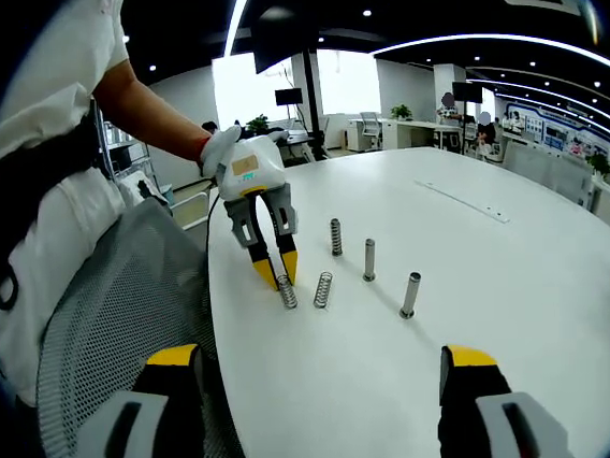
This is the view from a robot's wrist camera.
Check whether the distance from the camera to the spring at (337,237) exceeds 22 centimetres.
yes
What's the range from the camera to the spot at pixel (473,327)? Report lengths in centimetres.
About 18.5 centimetres.
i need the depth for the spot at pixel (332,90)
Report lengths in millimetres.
Close to 4432 millimetres.
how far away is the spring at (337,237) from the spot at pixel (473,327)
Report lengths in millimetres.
Approximately 223 millimetres.
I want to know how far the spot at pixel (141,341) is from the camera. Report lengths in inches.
Maybe 6.9 inches.
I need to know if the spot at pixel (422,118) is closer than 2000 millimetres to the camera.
no
